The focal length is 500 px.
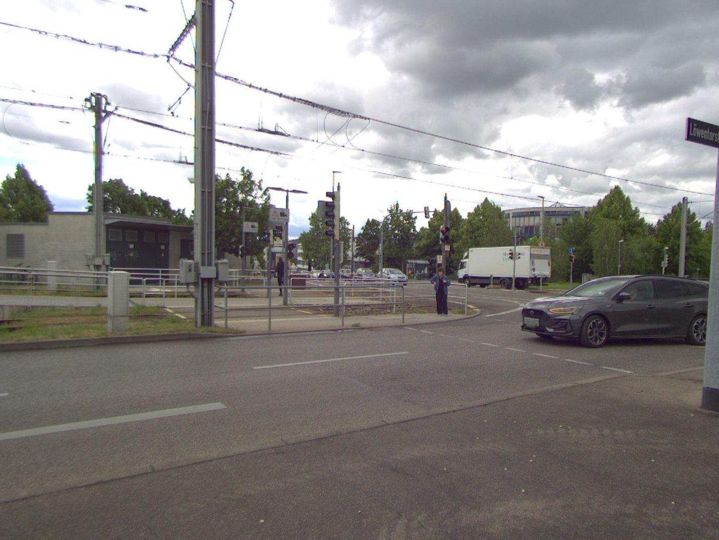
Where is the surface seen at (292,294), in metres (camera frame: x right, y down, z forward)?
(-2.94, 1.04, 21.67)

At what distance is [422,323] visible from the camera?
12.9 metres

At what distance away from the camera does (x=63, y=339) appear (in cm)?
884

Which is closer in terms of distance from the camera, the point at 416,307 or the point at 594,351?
the point at 594,351

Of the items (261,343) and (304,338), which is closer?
(261,343)

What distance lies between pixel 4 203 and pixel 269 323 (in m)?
39.7

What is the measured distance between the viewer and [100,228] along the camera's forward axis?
87.4 feet

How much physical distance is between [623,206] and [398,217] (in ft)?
102

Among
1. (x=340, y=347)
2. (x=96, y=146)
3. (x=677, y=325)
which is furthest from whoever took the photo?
(x=96, y=146)

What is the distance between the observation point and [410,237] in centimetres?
7634

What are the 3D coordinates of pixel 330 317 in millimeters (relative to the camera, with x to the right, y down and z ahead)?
(-799, 1262, 13698)

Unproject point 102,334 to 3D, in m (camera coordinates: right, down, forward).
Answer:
(-4.77, 1.15, 9.22)

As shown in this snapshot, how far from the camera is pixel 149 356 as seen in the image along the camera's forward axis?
25.8 ft

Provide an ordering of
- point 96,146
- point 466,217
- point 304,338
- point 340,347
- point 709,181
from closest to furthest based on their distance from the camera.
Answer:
point 709,181 < point 340,347 < point 304,338 < point 96,146 < point 466,217

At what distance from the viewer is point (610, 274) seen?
5563cm

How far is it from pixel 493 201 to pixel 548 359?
56665 millimetres

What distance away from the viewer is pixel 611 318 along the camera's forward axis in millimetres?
10329

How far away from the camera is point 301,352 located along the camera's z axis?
8.47 metres

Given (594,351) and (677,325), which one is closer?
(594,351)

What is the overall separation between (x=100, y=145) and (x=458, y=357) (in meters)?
20.0

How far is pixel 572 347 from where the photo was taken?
9.51 meters

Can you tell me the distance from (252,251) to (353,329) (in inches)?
961

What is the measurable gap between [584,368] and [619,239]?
2087 inches
